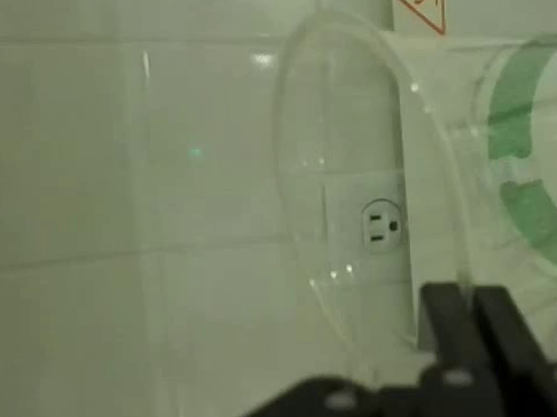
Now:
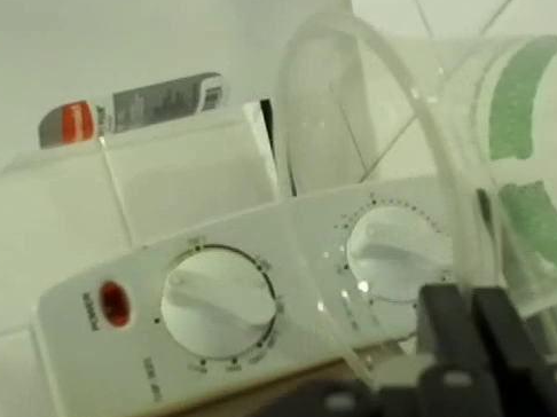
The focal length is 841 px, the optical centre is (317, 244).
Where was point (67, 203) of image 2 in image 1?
out of view
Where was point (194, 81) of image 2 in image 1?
out of view
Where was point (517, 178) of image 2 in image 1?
moved
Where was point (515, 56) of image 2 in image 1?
moved
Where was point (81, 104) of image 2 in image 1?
out of view
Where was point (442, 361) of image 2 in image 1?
on the gripper
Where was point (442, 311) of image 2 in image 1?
on the gripper
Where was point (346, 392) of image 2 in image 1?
on the gripper
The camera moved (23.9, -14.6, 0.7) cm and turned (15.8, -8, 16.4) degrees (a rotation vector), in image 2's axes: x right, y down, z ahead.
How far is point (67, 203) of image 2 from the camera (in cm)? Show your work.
In image 1: out of view, so can't triangulate
Depth ≈ 57.6 cm
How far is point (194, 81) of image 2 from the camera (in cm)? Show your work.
In image 1: out of view, so can't triangulate
Depth ≈ 44.7 cm
